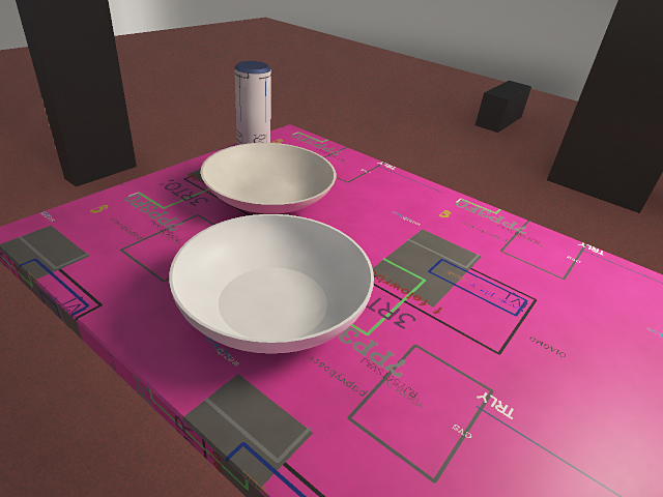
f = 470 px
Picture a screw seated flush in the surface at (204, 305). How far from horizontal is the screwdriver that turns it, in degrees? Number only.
58
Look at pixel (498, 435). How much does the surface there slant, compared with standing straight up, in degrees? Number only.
90
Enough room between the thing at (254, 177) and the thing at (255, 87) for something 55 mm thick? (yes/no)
No
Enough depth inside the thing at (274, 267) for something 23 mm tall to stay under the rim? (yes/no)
Yes
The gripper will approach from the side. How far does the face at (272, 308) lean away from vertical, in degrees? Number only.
90
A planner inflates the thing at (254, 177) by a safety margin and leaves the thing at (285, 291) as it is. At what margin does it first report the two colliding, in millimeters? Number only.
36
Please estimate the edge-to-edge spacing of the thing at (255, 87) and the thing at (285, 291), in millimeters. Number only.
247
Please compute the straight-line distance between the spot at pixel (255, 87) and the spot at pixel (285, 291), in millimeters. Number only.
346
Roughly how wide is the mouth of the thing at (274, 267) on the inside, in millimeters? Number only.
186
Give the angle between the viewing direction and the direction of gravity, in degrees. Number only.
54
